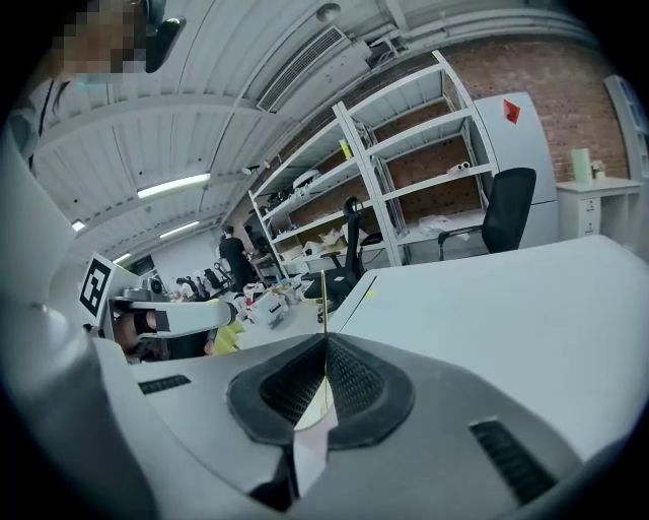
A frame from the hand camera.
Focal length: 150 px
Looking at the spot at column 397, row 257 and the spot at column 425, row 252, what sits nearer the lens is the spot at column 397, row 257.
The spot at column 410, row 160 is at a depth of 146 cm.
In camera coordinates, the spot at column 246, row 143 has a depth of 226 cm.
